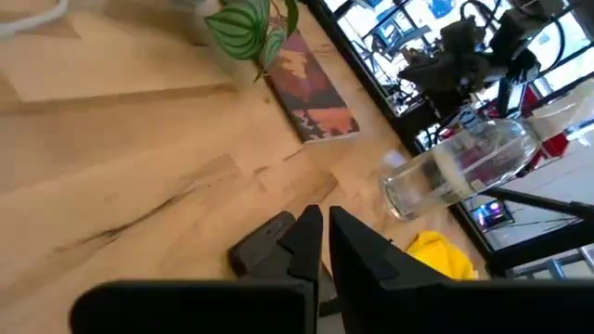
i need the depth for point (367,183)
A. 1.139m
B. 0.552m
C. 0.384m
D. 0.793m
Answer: C
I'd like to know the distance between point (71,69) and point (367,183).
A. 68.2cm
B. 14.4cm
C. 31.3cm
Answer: C
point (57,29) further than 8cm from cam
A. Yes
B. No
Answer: A
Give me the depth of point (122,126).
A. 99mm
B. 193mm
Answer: B
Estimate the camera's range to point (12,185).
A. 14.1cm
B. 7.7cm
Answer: A
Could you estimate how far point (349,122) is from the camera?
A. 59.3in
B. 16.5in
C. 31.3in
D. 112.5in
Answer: B
